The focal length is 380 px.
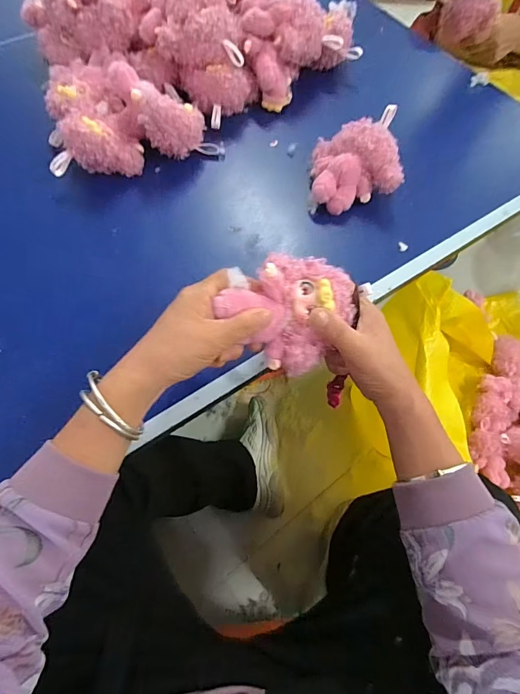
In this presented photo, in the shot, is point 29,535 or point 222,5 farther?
point 222,5

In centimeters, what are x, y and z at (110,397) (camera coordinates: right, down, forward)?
(-12.0, 4.0, 30.0)

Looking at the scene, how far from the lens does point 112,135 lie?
0.487m

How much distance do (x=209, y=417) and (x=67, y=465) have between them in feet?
2.086

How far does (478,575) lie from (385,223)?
1.309 ft

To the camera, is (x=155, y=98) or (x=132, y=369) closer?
(x=132, y=369)

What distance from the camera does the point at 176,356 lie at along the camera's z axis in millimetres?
311

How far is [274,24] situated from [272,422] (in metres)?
0.700

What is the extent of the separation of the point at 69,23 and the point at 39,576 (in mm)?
690

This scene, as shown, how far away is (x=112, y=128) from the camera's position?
0.507 metres

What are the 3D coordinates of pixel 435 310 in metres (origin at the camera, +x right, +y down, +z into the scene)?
(0.307, -0.063, 0.658)

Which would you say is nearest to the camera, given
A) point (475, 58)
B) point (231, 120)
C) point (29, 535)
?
point (29, 535)

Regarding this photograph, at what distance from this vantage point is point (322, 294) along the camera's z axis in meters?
0.338

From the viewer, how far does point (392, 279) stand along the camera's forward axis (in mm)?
463

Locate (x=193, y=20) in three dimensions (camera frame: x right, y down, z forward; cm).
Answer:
(-8.8, -43.3, 49.8)

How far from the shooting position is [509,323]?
1033mm

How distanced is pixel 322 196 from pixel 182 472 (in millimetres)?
512

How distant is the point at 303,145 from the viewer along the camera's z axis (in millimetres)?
560

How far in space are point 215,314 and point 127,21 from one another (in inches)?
19.46

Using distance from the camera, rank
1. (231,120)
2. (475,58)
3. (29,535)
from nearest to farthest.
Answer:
(29,535) → (231,120) → (475,58)

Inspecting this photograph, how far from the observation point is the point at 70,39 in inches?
21.70

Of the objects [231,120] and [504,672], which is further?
[231,120]

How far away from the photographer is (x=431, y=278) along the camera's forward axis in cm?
76.8
